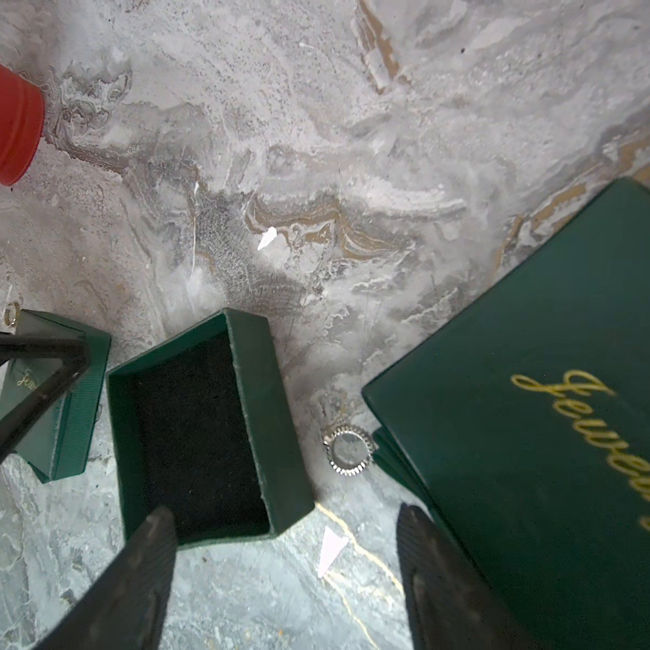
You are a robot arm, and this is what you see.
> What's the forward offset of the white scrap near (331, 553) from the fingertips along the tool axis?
Around 0.030 metres.
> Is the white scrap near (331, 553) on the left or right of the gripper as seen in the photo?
Right.
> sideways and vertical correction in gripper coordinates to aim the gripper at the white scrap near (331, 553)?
Right: 0.016 metres, down: 0.057 metres.
